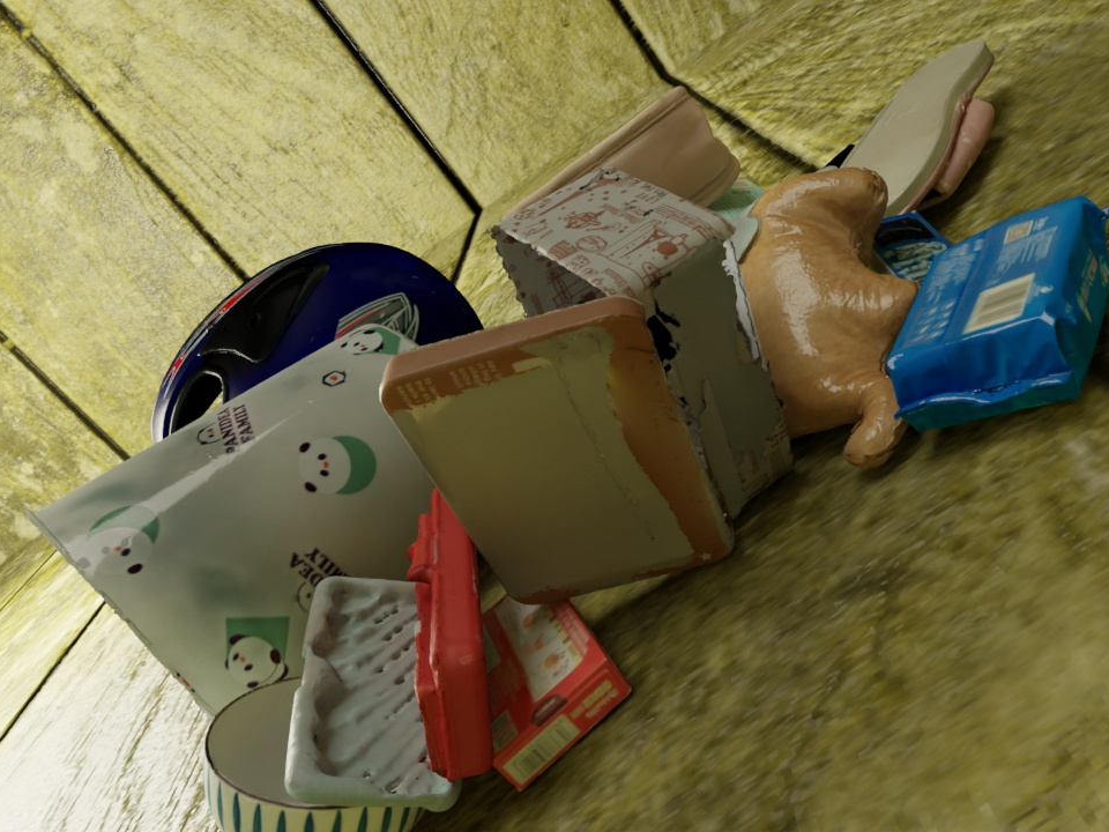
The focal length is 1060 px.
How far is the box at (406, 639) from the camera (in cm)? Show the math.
Opposite edges: (434, 489), (422, 808)
Actual span ≈ 16.9 cm
Span in the image = √((434 - 422)² + (808 - 489)²) = 319 px
Depth = focal length · actual span / span in the image = 1060 · 16.9 / 319 = 56.2 cm
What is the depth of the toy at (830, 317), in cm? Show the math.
Opposite edges: (801, 175), (883, 463)
Actual span ≈ 17.9 cm
Span in the image = √((883 - 801)² + (463 - 175)²) = 299 px
Depth = focal length · actual span / span in the image = 1060 · 17.9 / 299 = 63.5 cm
